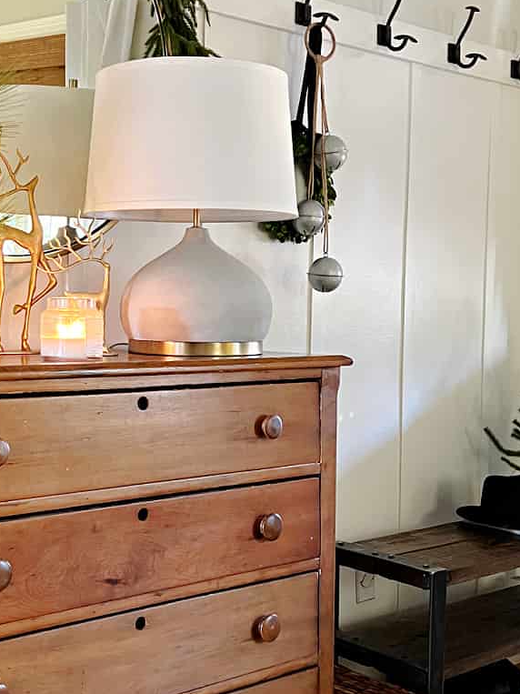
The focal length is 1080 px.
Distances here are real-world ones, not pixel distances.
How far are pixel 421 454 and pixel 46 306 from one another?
1446mm

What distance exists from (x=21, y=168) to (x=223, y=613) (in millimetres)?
955

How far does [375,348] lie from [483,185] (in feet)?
2.33

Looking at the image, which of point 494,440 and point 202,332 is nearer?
point 202,332

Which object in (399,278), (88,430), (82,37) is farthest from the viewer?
(399,278)

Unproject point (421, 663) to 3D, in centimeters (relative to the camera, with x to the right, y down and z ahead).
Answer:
(39, 77, 261)

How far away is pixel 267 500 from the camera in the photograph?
2084 millimetres

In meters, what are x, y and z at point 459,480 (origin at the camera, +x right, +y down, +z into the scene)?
(0.62, 0.42, 3.36)

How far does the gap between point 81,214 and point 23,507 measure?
72 centimetres

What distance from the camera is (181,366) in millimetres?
1909

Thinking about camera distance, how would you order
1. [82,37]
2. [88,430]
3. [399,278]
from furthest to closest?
1. [399,278]
2. [82,37]
3. [88,430]

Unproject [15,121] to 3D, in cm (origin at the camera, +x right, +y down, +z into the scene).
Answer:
(-49, -45, 214)

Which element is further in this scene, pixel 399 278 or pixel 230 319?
pixel 399 278

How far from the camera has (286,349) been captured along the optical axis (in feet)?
9.19

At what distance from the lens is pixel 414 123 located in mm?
3140

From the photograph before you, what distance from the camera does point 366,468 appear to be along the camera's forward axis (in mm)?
3052

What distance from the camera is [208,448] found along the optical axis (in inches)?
77.8

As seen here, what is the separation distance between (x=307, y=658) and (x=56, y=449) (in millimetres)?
758

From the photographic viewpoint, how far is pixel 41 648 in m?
1.73

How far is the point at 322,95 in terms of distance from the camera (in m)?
2.81

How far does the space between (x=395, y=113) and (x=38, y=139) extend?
1253 mm

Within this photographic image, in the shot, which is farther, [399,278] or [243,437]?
[399,278]

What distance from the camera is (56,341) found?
1.92 metres
